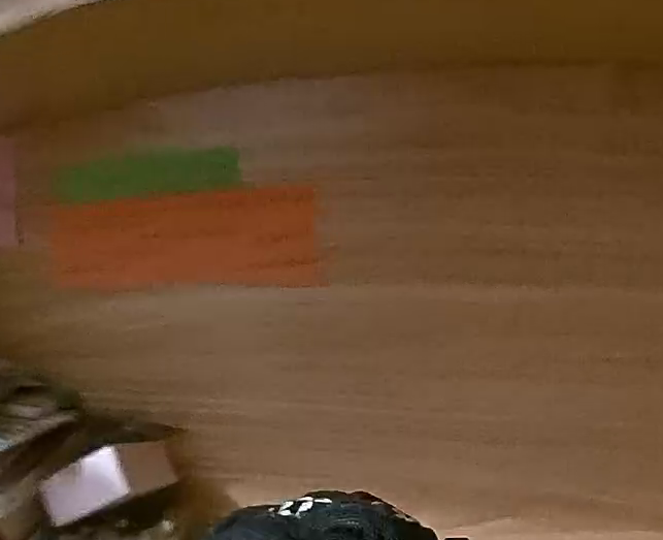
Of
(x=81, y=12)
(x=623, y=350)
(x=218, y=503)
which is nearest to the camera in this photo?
(x=81, y=12)

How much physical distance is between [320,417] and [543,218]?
189 millimetres

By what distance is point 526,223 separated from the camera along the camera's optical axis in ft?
1.159

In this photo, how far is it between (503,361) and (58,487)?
30.1 centimetres

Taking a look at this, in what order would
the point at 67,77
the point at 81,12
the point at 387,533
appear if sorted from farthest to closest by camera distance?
the point at 67,77, the point at 81,12, the point at 387,533

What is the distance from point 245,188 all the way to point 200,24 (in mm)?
173

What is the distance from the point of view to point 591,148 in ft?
1.102

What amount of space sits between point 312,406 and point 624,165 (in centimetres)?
24.3

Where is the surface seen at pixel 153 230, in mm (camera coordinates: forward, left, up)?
(416, 119, 29)

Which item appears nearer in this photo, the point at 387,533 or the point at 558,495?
the point at 387,533

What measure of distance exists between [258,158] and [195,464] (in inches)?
8.57

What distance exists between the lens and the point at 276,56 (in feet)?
1.019

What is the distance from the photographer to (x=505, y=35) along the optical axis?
27.2 cm

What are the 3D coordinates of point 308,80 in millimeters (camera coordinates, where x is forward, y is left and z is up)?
(375, 15, 116)

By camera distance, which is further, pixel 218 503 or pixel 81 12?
pixel 218 503

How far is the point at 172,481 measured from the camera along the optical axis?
0.428 m

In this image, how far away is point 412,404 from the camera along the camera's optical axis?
1.272ft

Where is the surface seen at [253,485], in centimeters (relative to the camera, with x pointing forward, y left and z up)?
(42.7, 5.7, -14.9)

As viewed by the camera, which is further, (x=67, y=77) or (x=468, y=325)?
(x=468, y=325)

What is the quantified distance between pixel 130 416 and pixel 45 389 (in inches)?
2.98

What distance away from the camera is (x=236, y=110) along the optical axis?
0.390m

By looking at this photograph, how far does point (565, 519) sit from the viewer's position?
14.57 inches

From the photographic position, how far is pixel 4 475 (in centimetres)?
36.6
